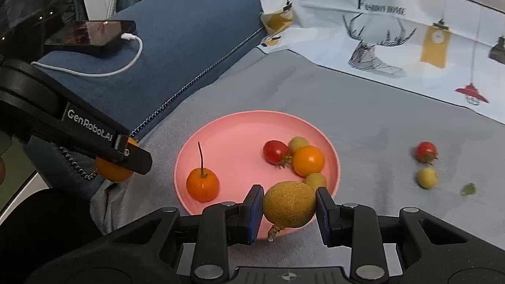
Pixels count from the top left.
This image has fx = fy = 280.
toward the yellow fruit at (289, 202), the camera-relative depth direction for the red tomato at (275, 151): closer
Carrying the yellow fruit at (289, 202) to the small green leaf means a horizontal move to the right in the frame.
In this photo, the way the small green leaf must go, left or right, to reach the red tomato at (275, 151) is left.
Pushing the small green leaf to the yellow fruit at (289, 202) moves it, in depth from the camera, closer
